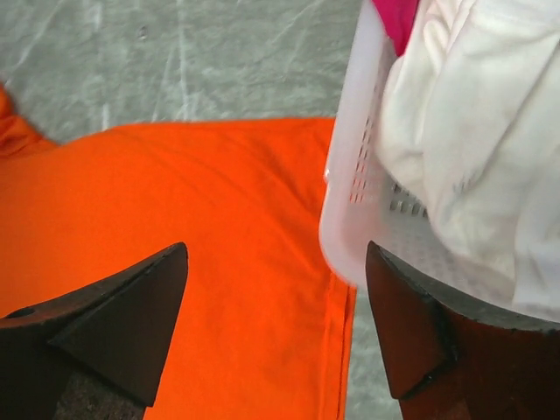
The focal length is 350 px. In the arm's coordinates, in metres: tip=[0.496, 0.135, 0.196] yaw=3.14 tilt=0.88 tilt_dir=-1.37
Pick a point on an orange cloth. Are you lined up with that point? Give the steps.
Orange cloth: pixel (234, 190)
Going straight down, the gripper lands at: (328, 224)
Error right in the picture ≈ -0.093 m
Error up in the picture ≈ 0.032 m
Picture right, in the arm's axes = (cos(yaw), sin(yaw)) = (cos(3.14), sin(3.14)) = (-1.000, 0.002)
Picture up, in the arm's axes = (-sin(yaw), cos(yaw)) = (-0.002, -1.000)
Move = error right × picture right + error up × picture up = -0.093 × (-1.000, 0.002) + 0.032 × (-0.002, -1.000) = (0.093, -0.032) m
Goal = tip + move = (0.496, 0.135) + (0.093, -0.032) = (0.589, 0.103) m
Distance to move = √(0.093² + (-0.032)²) = 0.098 m
Lined up (within 0.02 m)? 0.098 ≥ 0.02, so no
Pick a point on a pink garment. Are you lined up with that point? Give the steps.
Pink garment: pixel (397, 13)
Going straight down, the gripper lands at: (328, 224)
Error right in the picture ≈ 0.055 m
Error up in the picture ≈ 0.136 m
Picture right, in the arm's axes = (cos(yaw), sin(yaw)) = (cos(3.14), sin(3.14)) = (-1.000, 0.002)
Picture up, in the arm's axes = (-sin(yaw), cos(yaw)) = (-0.002, -1.000)
Move = error right × picture right + error up × picture up = 0.055 × (-1.000, 0.002) + 0.136 × (-0.002, -1.000) = (-0.055, -0.136) m
Goal = tip + move = (0.496, 0.135) + (-0.055, -0.136) = (0.441, -0.001) m
Distance to move = √((-0.055)² + (-0.136)²) = 0.147 m
Lined up (within 0.02 m)? 0.147 ≥ 0.02, so no
